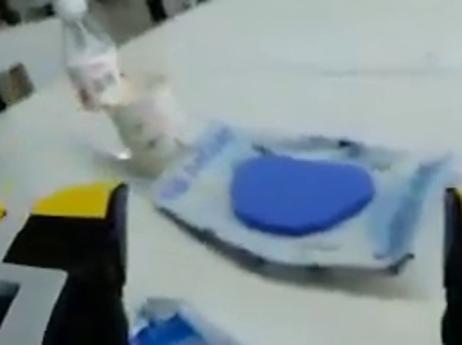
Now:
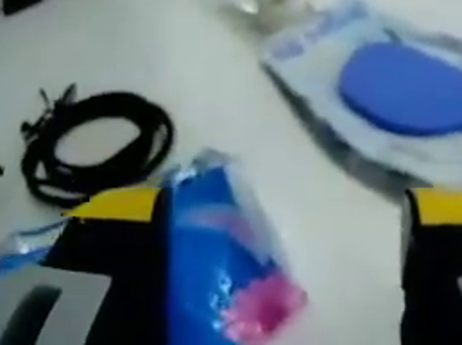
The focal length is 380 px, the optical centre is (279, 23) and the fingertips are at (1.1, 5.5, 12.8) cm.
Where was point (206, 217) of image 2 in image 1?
out of view
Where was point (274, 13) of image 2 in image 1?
[151, 156]
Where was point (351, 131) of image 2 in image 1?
[261, 245]
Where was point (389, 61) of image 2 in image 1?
[268, 174]
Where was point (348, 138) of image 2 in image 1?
[260, 252]
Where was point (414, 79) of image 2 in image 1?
[296, 183]
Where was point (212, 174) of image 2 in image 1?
[169, 322]
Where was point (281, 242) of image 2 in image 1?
out of view
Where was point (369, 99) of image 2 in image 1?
[264, 212]
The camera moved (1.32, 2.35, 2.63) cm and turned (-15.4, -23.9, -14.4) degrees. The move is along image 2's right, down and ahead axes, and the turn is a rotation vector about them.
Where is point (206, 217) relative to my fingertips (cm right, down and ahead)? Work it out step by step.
Same point in image 1: out of view, so can't triangulate
Depth by eye ≈ 13.8 cm
Right of the camera ≈ -3.0 cm
Down from the camera ≈ 7.9 cm
Offset = (right, down, depth) − fingertips = (-3.0, 7.9, 13.8) − (1.1, 5.5, 12.8) = (-4.1, 2.4, 1.0) cm
Between the fingers? no
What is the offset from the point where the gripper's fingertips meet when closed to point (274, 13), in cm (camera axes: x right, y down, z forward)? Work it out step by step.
Same point in image 1: (151, 156)
Lens distortion: too large to triangulate
Depth by eye ≈ 32.2 cm
Right of the camera = (x − centre x) × depth / focal length = (274 − 279) × 32.2 / 380 = -0.4 cm
Down from the camera = (y − centre y) × depth / focal length = (13 − 23) × 32.2 / 380 = -0.8 cm
Offset = (right, down, depth) − fingertips = (-0.4, -0.8, 32.2) − (1.1, 5.5, 12.8) = (-1.5, -6.3, 19.4) cm
Between the fingers? no
